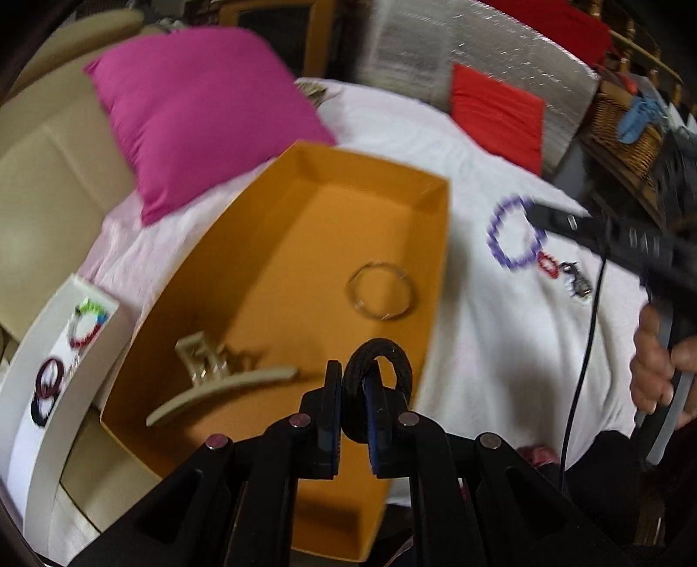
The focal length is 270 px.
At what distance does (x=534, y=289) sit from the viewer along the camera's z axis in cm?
30.1

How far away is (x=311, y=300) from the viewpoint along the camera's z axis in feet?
0.804

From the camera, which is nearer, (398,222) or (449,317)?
(449,317)

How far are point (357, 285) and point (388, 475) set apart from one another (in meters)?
0.205

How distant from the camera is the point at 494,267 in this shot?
1.014 ft

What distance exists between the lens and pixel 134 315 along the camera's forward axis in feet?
0.717

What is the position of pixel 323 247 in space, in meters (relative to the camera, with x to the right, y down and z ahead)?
(-0.027, -0.055, 0.281)

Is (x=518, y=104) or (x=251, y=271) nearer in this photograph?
(x=251, y=271)

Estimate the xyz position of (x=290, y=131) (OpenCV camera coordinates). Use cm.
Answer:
(-10.0, -29.2, 39.0)

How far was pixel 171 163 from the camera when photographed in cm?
25.8

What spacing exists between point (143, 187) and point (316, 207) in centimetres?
25.0

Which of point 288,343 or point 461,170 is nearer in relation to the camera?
point 288,343

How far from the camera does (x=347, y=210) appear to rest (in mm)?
319

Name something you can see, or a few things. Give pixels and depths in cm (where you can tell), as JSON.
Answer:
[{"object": "black hair tie", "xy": [384, 362]}, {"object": "white tray", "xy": [39, 393]}, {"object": "thin metal bangle", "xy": [380, 291]}, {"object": "pink cushion", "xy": [196, 114], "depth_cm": 25.1}, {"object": "orange box", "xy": [436, 262]}]

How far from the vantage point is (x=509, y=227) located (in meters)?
0.375

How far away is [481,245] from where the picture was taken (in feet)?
1.081

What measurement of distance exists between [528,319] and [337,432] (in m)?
0.294

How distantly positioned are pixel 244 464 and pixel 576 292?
1.537 feet
